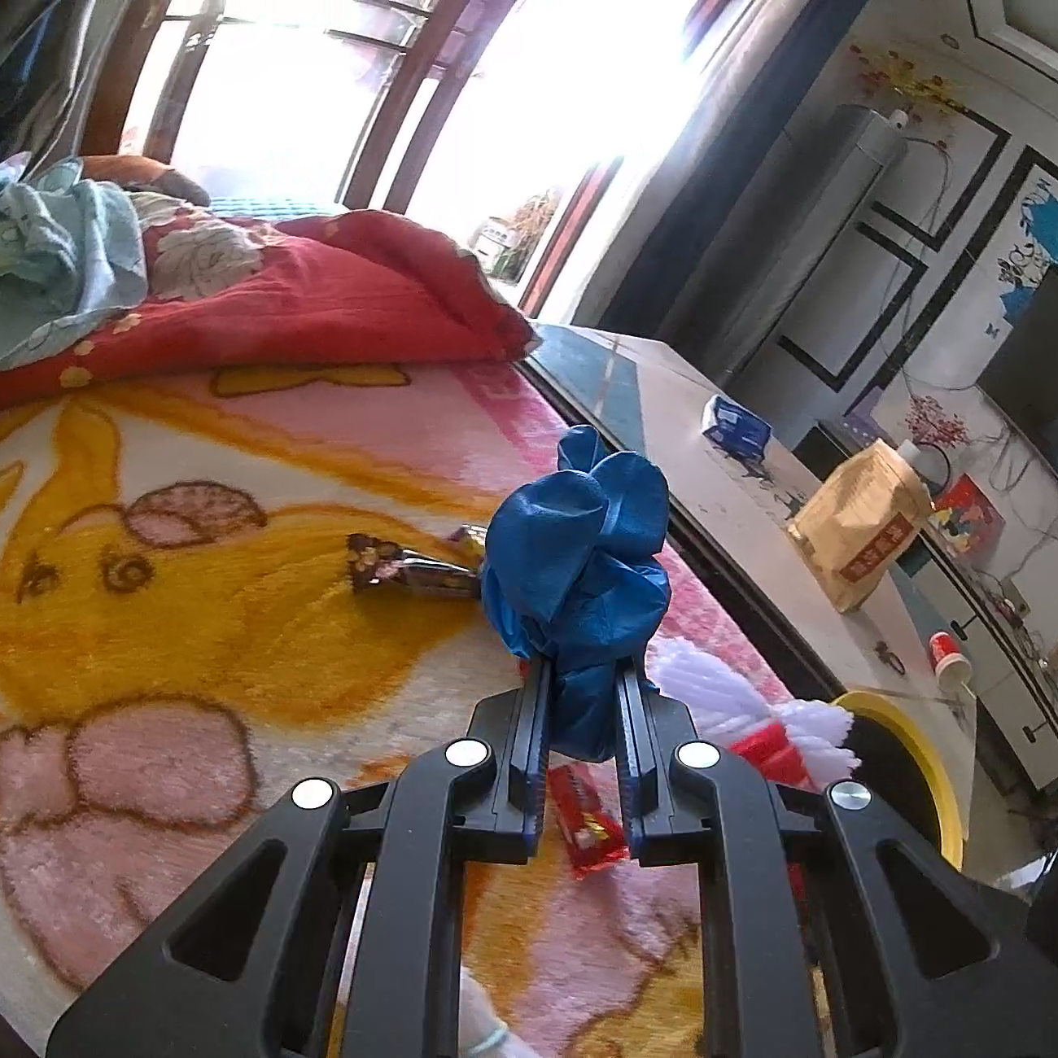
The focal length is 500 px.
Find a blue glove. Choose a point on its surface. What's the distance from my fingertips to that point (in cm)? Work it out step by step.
Where the fingertips would meet: pixel (581, 665), depth ≈ 13.1 cm
Blue glove: pixel (574, 582), depth ≈ 11.2 cm
Forward = object depth - fingertip depth = 11.2 - 13.1 = -1.9 cm
Right of the fingertips ≈ -0.2 cm
Down from the fingertips ≈ -2.4 cm
Distance = sqrt(forward^2 + right^2 + down^2) = sqrt((-1.9)^2 + (-0.2)^2 + (-2.4)^2) = 3.1 cm
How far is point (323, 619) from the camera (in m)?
0.206
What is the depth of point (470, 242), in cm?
255.7
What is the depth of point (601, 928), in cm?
16.2
